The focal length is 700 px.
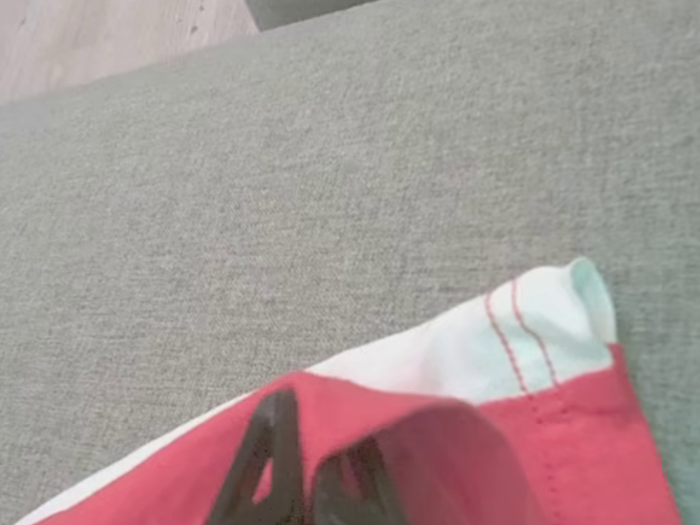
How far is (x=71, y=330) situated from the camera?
18.8 cm

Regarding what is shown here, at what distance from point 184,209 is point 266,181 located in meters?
0.026

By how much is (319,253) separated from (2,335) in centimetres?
11.0

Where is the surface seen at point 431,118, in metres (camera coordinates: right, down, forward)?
(0.018, -0.032, 0.164)

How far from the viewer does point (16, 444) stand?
0.178 meters

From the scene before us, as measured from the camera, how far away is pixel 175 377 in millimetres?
162

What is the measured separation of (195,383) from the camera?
15.8cm

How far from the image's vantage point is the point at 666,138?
135 mm

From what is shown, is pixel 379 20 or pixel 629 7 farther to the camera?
pixel 379 20

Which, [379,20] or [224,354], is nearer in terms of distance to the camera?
[224,354]

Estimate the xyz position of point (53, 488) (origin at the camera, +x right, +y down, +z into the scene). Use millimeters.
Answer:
(-74, 56, 165)

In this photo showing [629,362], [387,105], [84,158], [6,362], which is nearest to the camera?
[629,362]

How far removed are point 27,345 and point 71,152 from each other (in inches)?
2.79

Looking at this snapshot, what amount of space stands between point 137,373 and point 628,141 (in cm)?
11.9

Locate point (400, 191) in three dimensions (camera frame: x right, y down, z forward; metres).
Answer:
(0.011, -0.015, 0.157)

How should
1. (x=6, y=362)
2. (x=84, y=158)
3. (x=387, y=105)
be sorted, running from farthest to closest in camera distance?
(x=84, y=158), (x=6, y=362), (x=387, y=105)

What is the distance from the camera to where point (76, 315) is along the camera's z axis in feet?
0.626

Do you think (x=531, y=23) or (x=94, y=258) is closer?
(x=531, y=23)

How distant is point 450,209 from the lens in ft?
0.488

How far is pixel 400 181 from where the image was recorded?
15.9 cm

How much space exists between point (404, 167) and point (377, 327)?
0.127 ft

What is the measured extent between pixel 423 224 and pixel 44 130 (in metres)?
0.164

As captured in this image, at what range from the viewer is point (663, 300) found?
12.0 cm
